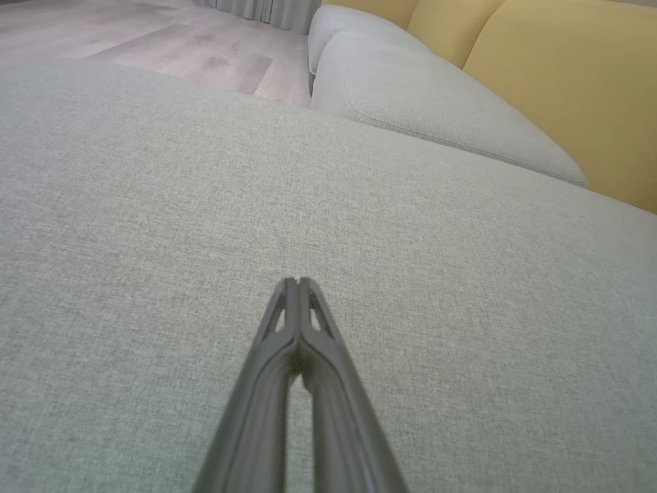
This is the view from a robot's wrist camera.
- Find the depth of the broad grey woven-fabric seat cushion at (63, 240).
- From where the picture was taken, the broad grey woven-fabric seat cushion at (63, 240) is about 16 cm away.
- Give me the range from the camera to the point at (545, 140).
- The point at (545, 140) lies at roughly 79 cm from the camera.
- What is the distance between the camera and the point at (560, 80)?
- The range from the camera to the point at (560, 80) is 96 cm.
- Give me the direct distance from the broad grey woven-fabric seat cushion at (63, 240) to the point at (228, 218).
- The broad grey woven-fabric seat cushion at (63, 240) and the point at (228, 218) are 9 cm apart.
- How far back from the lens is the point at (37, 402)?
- The point at (37, 402) has a depth from the camera of 11 cm.
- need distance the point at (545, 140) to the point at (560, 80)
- As the crow flies, the point at (545, 140) to the point at (560, 80) is 31 cm.
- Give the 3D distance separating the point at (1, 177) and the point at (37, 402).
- A straight line from the point at (1, 177) to the point at (37, 402) would be 15 cm long.
